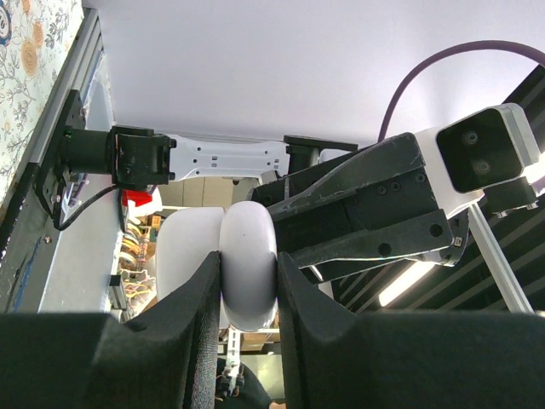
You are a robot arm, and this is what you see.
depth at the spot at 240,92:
84.0 centimeters.
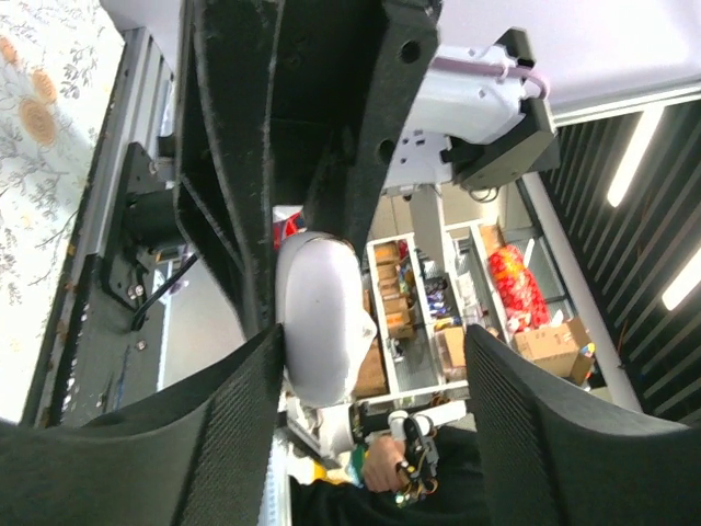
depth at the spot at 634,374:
407.1 centimeters.
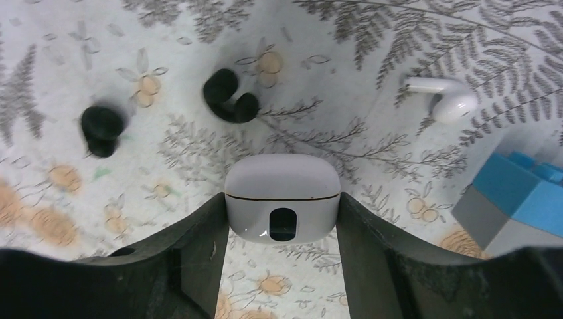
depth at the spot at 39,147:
15.9 centimeters.
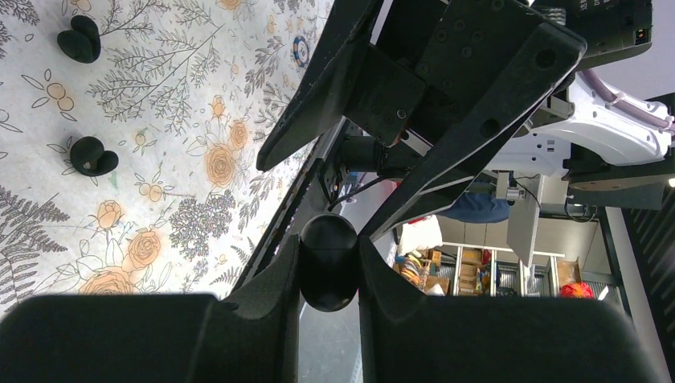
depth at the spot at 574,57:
13.2 centimeters.
